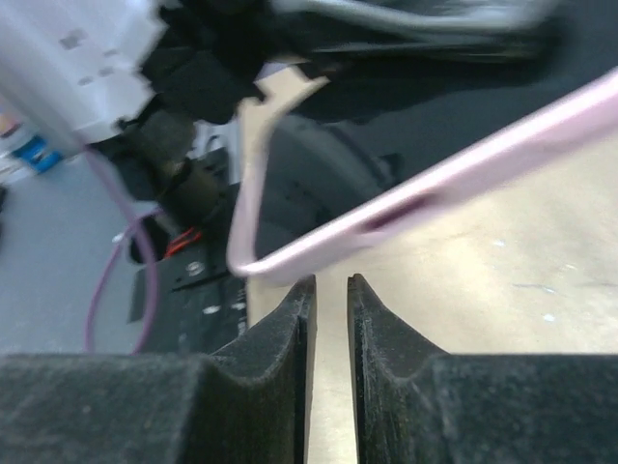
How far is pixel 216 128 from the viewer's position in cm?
59.1

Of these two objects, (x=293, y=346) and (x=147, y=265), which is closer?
(x=293, y=346)

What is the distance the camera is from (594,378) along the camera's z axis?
32 mm

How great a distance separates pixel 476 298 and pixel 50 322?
45.2 cm

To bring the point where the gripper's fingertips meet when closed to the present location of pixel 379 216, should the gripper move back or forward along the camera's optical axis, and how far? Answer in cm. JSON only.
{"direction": "back", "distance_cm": 5.6}

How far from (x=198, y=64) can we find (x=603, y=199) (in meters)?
0.31

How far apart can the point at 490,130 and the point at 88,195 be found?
0.63 metres

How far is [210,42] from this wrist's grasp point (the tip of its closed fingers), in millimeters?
163

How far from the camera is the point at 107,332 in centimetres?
43.4

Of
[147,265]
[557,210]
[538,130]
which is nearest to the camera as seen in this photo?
[538,130]

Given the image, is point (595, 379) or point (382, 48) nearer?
point (595, 379)

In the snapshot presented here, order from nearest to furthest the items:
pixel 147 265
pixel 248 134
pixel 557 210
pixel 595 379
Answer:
pixel 595 379 < pixel 557 210 < pixel 147 265 < pixel 248 134

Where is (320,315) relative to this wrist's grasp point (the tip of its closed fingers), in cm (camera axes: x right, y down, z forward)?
(0.2, 5.3, 20.7)

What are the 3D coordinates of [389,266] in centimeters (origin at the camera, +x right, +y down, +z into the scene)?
(6.9, 2.9, 35.6)

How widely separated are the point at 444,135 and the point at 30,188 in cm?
77.2

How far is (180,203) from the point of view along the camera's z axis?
0.43 metres

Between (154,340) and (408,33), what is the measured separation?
1.241 ft

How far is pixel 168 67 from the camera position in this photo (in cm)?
25.8

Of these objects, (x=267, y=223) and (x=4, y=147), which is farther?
(x=4, y=147)

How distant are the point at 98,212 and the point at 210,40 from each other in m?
0.41

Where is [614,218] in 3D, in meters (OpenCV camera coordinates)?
(0.231, -0.010, 0.300)

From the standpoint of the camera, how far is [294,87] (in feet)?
1.92

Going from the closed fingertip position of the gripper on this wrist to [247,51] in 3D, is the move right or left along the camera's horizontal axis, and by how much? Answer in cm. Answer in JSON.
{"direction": "left", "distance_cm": 4.4}

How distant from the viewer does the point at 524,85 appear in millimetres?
85

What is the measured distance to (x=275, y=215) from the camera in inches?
4.88

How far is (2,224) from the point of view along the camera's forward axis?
26.07 inches

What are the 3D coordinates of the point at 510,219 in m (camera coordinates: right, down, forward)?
(0.166, -0.010, 0.335)
